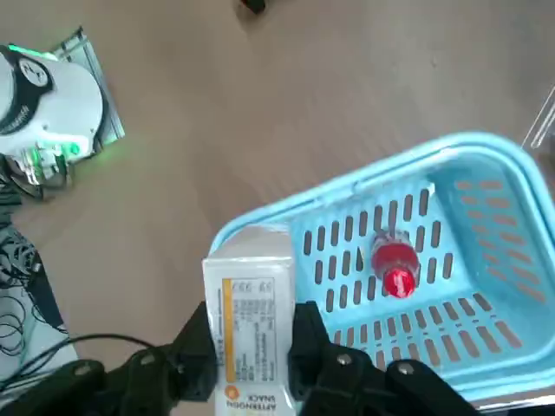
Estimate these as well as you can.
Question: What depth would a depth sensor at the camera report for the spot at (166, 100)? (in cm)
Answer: 55.3

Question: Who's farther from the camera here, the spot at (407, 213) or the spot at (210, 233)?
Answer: spot at (210, 233)

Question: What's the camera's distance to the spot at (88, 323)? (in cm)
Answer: 64.5

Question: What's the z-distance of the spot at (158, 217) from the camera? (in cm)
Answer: 58.0

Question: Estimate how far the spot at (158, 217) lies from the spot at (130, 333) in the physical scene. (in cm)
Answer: 23.2

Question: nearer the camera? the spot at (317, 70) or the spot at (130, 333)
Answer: spot at (317, 70)

